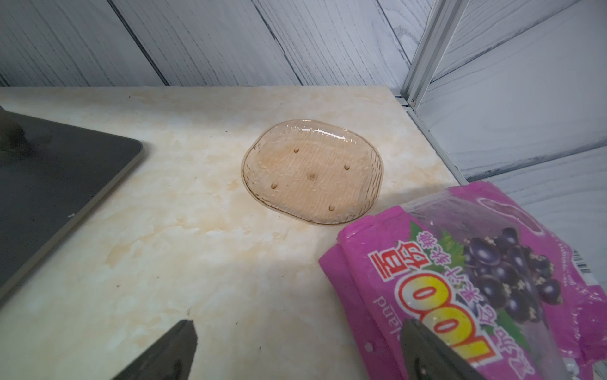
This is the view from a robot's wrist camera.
Measured against the claw, the purple snack bag at x=460, y=280 lies right.
The distance from the fingertips to the amber dish at x=312, y=171 is 16 centimeters.
